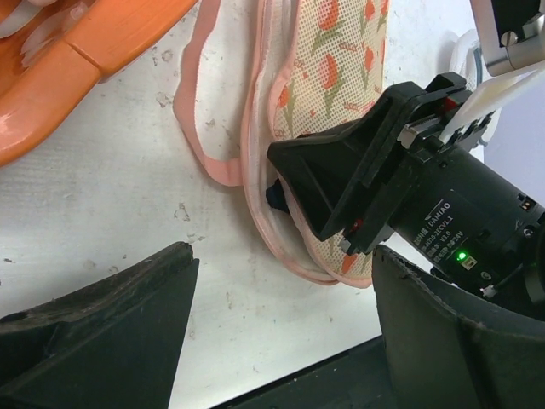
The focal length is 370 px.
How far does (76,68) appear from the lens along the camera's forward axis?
0.126 metres

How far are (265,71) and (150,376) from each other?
0.244 metres

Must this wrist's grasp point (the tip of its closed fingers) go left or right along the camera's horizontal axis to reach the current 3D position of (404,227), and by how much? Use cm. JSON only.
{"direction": "right", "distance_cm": 6.4}

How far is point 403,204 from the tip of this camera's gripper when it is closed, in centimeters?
7.1

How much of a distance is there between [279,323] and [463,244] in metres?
0.200

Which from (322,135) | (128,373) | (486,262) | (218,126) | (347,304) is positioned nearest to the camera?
(128,373)

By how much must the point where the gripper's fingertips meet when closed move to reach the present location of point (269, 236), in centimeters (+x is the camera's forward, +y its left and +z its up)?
(14.3, 0.6, -0.6)

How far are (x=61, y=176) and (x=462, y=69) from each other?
534 millimetres

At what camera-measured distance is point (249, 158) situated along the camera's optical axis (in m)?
0.274

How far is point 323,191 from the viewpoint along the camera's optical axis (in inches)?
8.99

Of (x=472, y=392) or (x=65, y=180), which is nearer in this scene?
(x=472, y=392)

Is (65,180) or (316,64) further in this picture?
(316,64)

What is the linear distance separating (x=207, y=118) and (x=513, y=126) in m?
0.663

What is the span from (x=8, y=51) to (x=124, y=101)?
0.064m

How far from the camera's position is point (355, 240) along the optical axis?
7.99 inches

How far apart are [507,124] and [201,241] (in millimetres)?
690

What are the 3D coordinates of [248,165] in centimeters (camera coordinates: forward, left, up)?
(27.4, 1.7, 2.8)

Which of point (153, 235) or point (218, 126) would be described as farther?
point (218, 126)

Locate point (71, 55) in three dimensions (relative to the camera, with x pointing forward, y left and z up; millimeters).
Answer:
(125, 66, 49)

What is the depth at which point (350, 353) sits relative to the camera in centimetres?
39.0

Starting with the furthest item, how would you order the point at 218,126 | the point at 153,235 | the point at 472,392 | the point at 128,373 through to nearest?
1. the point at 218,126
2. the point at 153,235
3. the point at 128,373
4. the point at 472,392

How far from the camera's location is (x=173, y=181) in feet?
0.868

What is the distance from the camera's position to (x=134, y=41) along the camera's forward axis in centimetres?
13.8

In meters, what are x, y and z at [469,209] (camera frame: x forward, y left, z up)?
(0.163, -0.091, -0.002)

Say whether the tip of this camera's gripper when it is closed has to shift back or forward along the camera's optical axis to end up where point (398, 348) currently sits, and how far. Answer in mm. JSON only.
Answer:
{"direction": "back", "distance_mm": 41}

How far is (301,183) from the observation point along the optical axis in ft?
0.792

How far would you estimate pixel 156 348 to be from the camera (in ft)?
0.364
